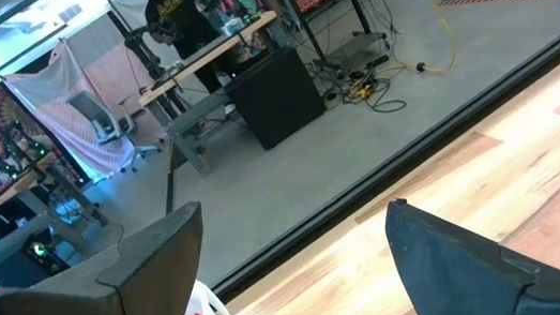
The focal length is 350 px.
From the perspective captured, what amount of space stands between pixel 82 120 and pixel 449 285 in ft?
14.218

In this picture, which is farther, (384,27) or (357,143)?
(384,27)

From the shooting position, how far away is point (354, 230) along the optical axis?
1.190ft

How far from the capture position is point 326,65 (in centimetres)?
338.5

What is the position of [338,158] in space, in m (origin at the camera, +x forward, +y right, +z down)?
(2.196, 0.366, 0.003)

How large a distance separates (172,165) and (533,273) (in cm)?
376.9

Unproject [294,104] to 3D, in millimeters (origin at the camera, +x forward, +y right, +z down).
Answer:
(2737, 114, -416)

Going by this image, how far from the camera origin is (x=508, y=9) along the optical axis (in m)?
2.678

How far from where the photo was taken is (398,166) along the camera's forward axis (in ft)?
1.351

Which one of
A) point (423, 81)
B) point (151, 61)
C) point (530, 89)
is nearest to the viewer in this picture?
point (530, 89)

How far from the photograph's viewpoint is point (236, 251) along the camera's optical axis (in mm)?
1947

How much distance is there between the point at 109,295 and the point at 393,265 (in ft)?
0.974

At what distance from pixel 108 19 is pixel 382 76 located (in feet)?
9.652

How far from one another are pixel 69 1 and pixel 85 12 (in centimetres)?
18.6

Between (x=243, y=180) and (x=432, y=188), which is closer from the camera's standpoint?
(x=432, y=188)

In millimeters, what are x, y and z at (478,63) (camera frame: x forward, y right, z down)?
(2260, 1265, -600)

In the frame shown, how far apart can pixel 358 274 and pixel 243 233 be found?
179.6cm

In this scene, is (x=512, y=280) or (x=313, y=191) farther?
(x=313, y=191)

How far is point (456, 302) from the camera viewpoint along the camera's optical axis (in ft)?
0.247

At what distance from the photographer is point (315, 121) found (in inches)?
110.17

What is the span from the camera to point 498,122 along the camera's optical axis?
1.330ft

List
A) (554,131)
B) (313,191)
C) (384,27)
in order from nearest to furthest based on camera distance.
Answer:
(554,131) → (313,191) → (384,27)

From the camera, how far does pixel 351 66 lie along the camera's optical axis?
331.6 cm
